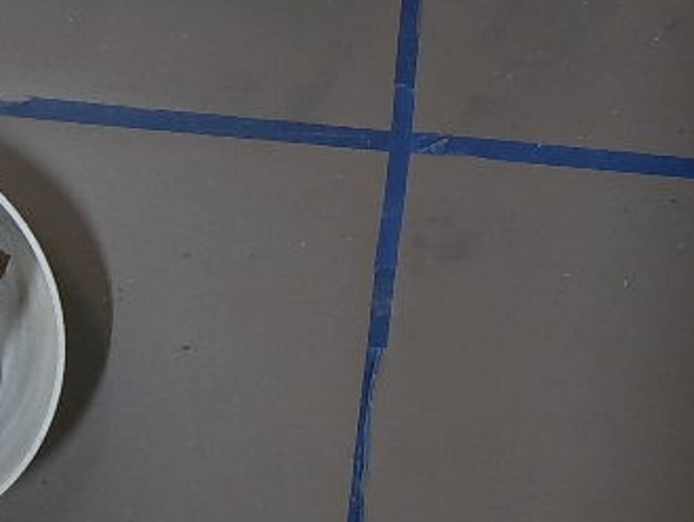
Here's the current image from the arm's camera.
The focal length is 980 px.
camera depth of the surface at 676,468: 49 cm
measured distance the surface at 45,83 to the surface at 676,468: 36 cm
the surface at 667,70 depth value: 45 cm
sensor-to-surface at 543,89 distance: 45 cm
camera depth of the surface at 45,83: 45 cm
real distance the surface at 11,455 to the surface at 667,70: 36 cm
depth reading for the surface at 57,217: 46 cm
